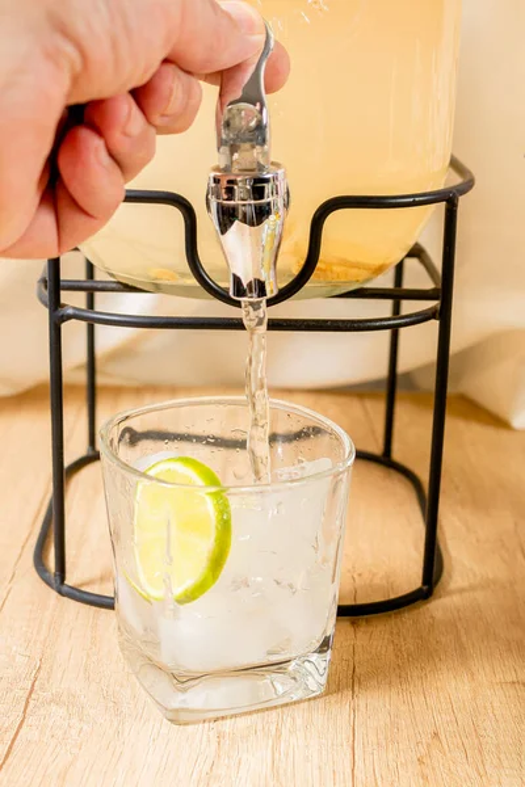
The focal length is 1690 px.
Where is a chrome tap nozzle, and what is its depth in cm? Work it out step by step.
Location: (248, 190)
Endpoints: (248, 298), (267, 25)
Span in pixels = √((267 − 248)² + (298 − 25)²) = 274 px
Real span ≈ 9.2 cm
Depth = focal length × real span / span in pixels = 1690 × 9.2 / 274 = 56.7 cm
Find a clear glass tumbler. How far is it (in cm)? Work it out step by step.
Location: (246, 558)
Endpoints: (217, 398), (232, 712)
Span in pixels = √((232 − 217)² + (712 − 398)²) = 314 px
Real span ≈ 11.3 cm
Depth = focal length × real span / span in pixels = 1690 × 11.3 / 314 = 60.8 cm
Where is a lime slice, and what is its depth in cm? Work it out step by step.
Location: (180, 530)
Endpoints: (177, 602), (184, 457)
Span in pixels = √((184 − 177)² + (602 − 457)²) = 145 px
Real span ≈ 5.1 cm
Depth = focal length × real span / span in pixels = 1690 × 5.1 / 145 = 59.4 cm
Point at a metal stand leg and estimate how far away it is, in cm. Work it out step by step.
Location: (441, 390)
Endpoints: (425, 594), (453, 197)
Span in pixels = √((453 − 425)² + (594 − 197)²) = 398 px
Real span ≈ 16.4 cm
Depth = focal length × real span / span in pixels = 1690 × 16.4 / 398 = 69.6 cm
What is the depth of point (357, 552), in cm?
74.5
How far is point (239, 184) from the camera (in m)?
0.56
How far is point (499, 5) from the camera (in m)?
0.85
